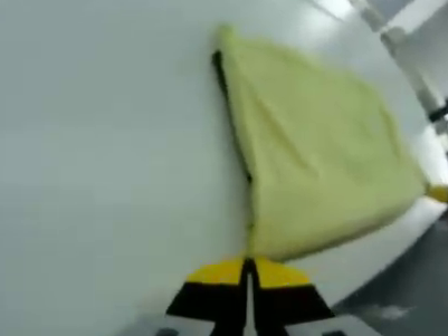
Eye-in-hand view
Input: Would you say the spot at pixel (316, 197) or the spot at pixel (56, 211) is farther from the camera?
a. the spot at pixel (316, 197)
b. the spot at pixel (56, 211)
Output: a
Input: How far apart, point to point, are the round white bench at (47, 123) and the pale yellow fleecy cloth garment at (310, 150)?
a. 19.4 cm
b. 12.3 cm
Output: a
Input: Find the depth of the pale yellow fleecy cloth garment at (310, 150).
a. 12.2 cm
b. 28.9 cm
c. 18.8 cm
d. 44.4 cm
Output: c
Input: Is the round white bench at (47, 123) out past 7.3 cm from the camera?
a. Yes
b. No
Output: a
